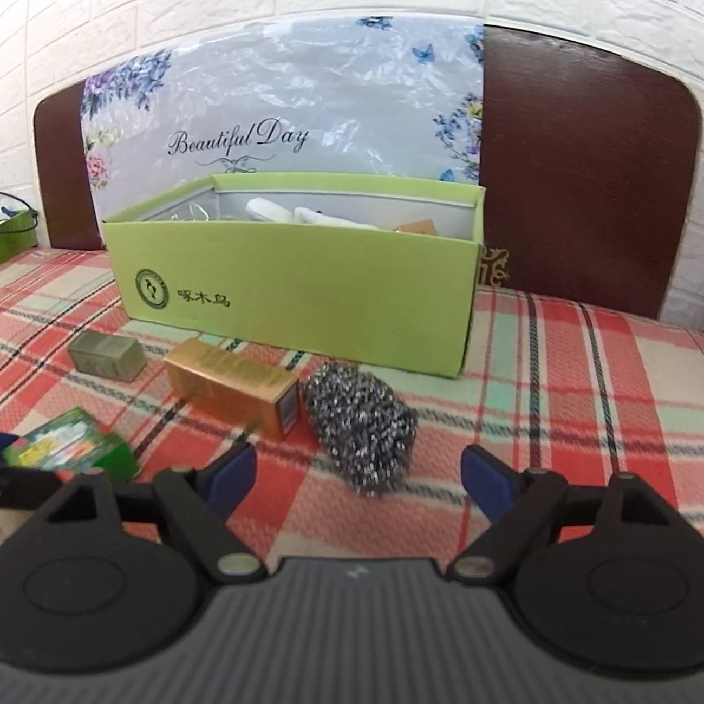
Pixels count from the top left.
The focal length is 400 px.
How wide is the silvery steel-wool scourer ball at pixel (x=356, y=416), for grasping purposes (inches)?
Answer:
The real-world width of the silvery steel-wool scourer ball at pixel (x=356, y=416) is close to 1.6 in.
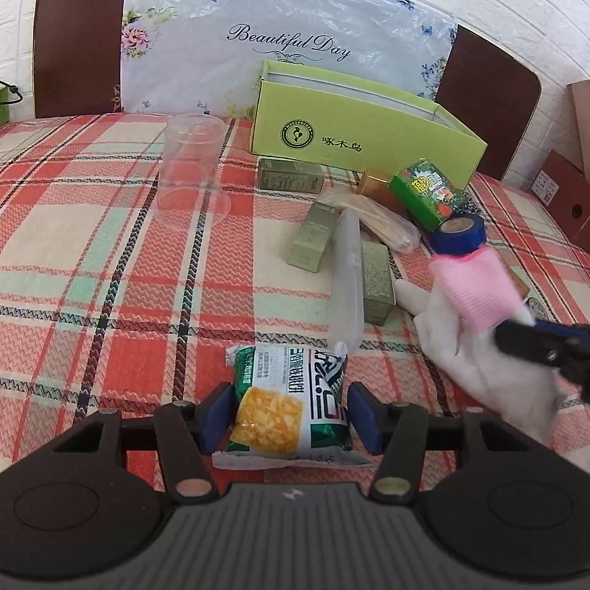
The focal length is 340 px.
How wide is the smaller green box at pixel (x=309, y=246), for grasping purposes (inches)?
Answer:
The real-world width of the smaller green box at pixel (x=309, y=246) is close to 0.9 in.
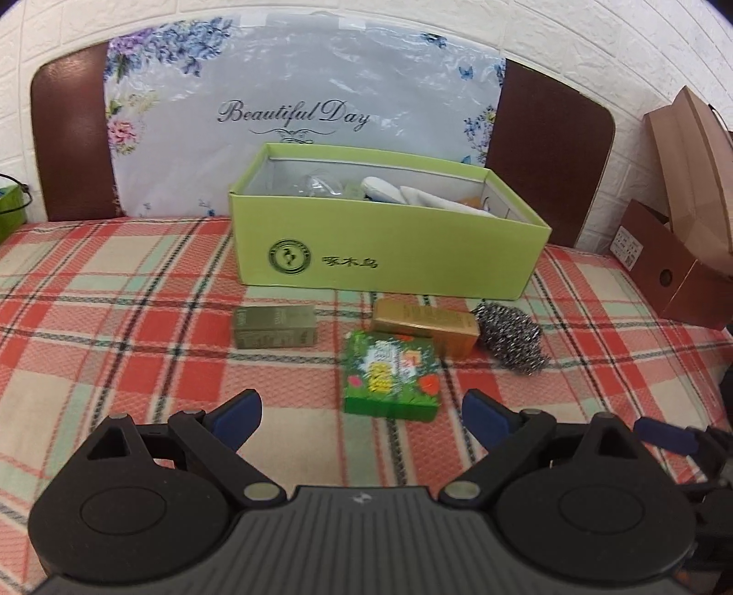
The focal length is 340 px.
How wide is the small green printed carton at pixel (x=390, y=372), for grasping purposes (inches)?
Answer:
The real-world width of the small green printed carton at pixel (x=390, y=372) is close to 2.5 in.
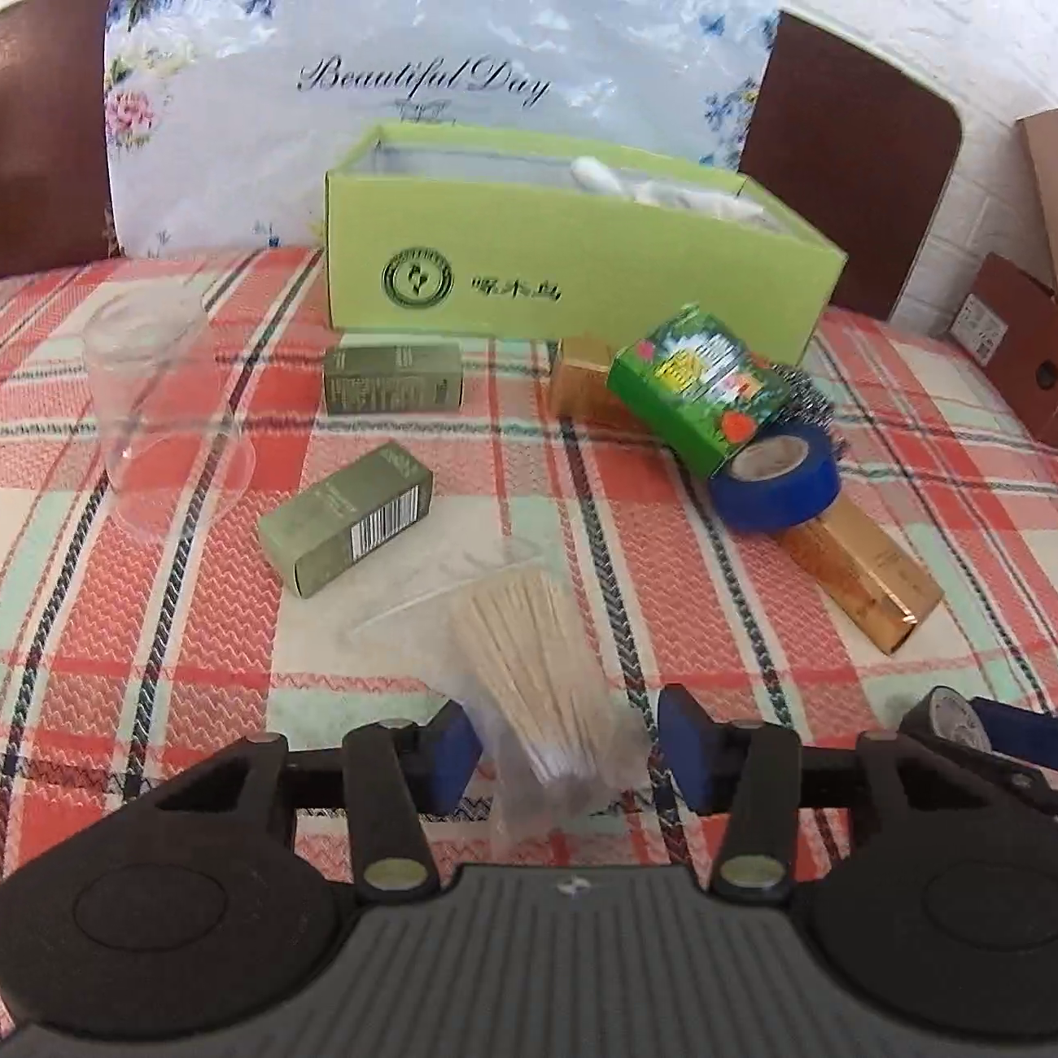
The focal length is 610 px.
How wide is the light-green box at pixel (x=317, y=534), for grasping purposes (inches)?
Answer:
The real-world width of the light-green box at pixel (x=317, y=534) is close to 1.2 in.
